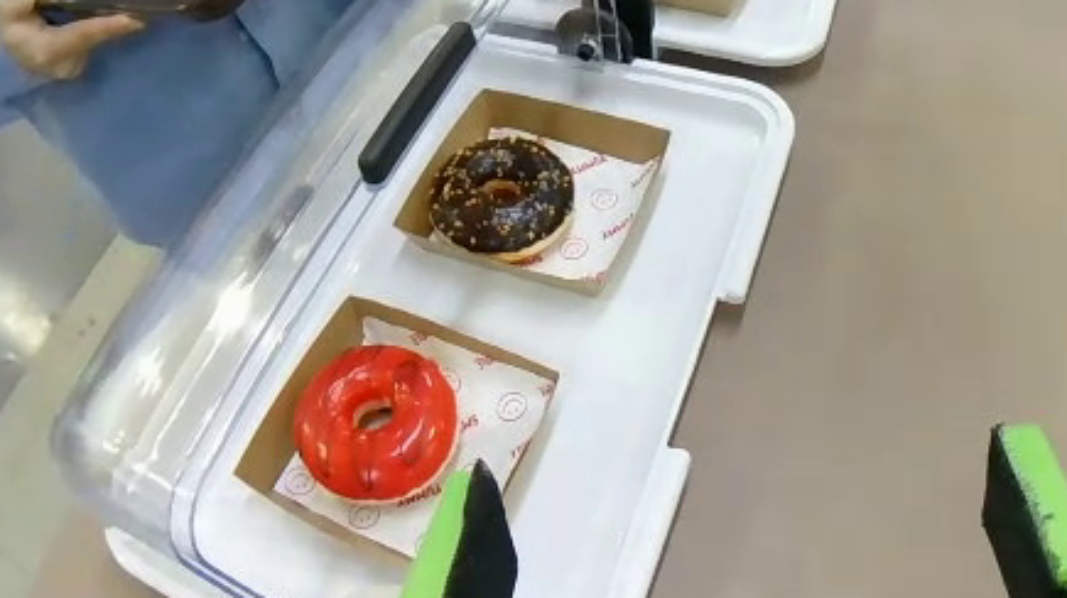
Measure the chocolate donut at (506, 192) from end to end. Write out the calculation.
Real span ≈ 8.8 cm
Edges: (432, 199), (572, 199)
Apparent span = 572 − 432 = 140 px
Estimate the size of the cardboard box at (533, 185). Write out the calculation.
Real span ≈ 14.5 cm
Edges: (435, 157), (645, 218)
Apparent span = √((645 − 435)² + (218 − 157)²) = 219 px
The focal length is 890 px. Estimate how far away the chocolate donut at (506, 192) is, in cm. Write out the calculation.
Distance = focal length × real span ÷ apparent span = 890 × 8.8 ÷ 140 = 55.9 cm
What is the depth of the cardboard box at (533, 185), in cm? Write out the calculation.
Distance = focal length × real span ÷ apparent span = 890 × 14.5 ÷ 219 = 58.9 cm
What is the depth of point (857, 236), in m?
0.565
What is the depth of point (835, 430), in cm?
48.2
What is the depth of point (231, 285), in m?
0.321
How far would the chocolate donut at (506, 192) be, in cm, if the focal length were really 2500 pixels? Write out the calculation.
Distance = focal length × real span ÷ apparent span = 2500 × 8.8 ÷ 140 = 157.1 cm
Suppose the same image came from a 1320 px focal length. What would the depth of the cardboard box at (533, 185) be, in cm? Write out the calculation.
Distance = focal length × real span ÷ apparent span = 1320 × 14.5 ÷ 219 = 87.4 cm
